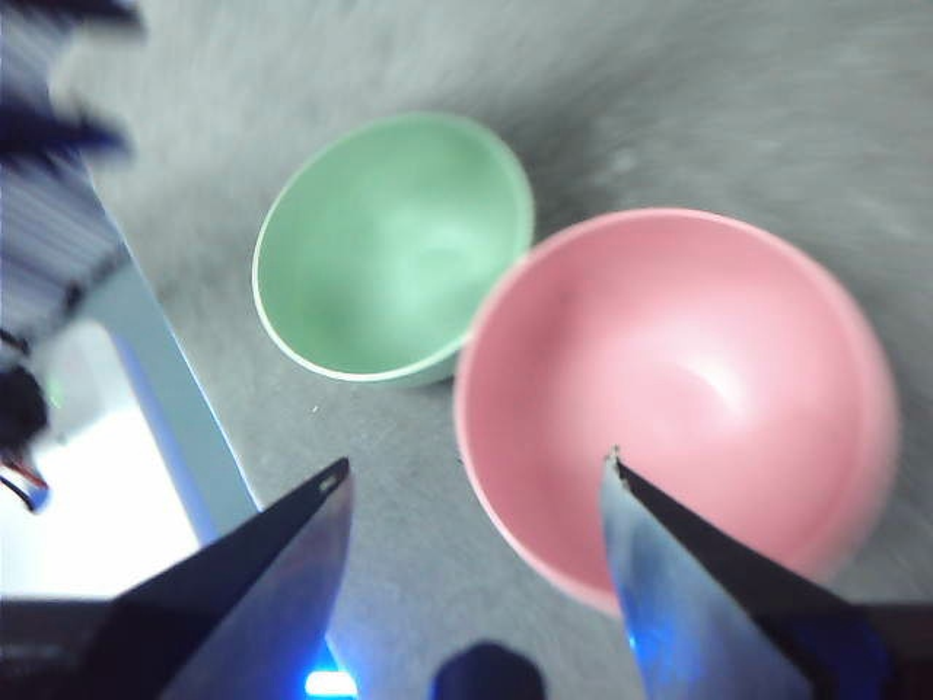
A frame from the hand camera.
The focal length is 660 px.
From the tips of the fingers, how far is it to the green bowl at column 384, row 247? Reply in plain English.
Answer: Right now, the green bowl at column 384, row 247 is 29.1 cm from the gripper tips.
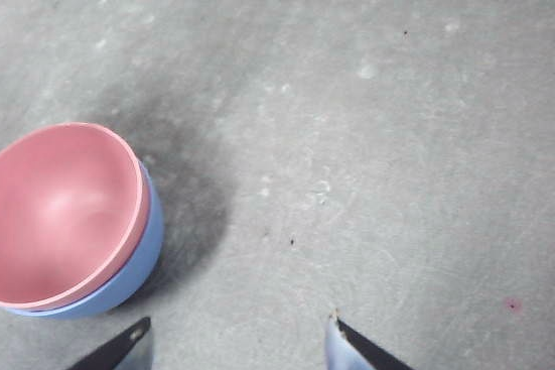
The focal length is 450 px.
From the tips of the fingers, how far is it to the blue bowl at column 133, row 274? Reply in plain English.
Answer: Right now, the blue bowl at column 133, row 274 is 20.2 cm from the gripper tips.
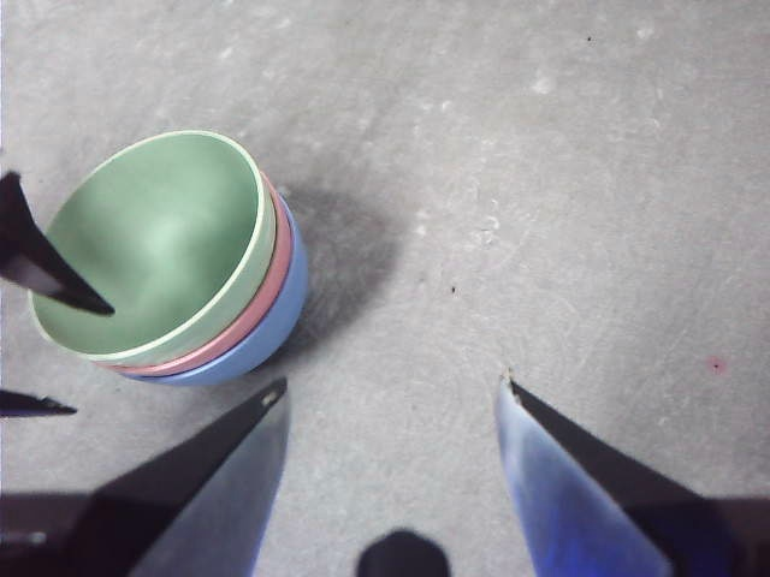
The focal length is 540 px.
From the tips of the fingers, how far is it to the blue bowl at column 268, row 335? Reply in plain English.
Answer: Right now, the blue bowl at column 268, row 335 is 20.3 cm from the gripper tips.
